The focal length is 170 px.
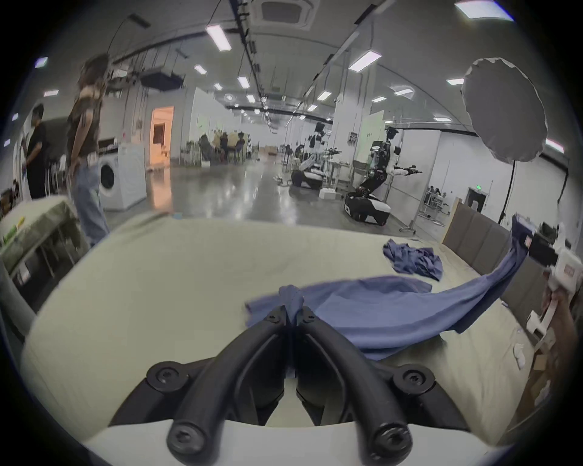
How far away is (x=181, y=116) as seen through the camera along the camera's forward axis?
4.559 metres

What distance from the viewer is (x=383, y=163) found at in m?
2.199

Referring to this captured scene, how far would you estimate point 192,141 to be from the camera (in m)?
5.094

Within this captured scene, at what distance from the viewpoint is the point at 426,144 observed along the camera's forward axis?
2.020 meters

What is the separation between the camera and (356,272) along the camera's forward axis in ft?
1.793

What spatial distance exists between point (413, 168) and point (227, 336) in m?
2.945

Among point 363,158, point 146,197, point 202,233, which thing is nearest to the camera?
point 202,233

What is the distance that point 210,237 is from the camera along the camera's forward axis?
0.586m

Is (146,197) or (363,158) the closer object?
(146,197)

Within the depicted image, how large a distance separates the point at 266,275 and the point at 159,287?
291 millimetres

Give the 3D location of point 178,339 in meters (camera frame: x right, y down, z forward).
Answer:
(-0.214, 0.202, 0.242)

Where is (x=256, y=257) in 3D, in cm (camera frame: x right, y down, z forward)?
(-11.0, 7.3, 53.4)

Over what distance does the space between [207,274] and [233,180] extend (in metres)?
3.794

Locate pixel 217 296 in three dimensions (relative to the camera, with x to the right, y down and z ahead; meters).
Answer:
(-0.175, 0.148, 0.366)

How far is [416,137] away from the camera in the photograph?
2.247 metres

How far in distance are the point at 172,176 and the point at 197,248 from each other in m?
4.353

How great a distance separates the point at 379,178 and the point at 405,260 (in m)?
2.125

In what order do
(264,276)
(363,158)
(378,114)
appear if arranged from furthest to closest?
1. (363,158)
2. (378,114)
3. (264,276)

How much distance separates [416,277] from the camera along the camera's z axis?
561mm

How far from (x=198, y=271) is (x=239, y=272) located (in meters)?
0.117

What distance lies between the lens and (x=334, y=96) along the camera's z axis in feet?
17.701

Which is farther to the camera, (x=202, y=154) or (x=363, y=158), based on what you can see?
(x=202, y=154)

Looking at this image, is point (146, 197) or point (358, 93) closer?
point (146, 197)
